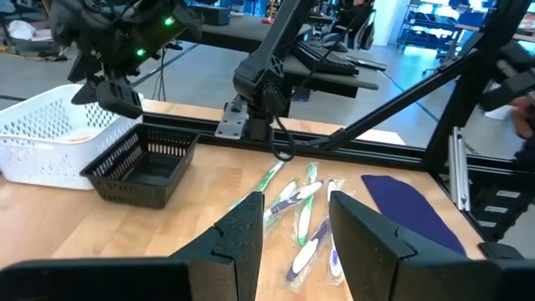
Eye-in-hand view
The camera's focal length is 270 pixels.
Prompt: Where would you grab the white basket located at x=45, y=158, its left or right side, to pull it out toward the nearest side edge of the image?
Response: left

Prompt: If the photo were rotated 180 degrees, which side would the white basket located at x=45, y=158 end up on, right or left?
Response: right

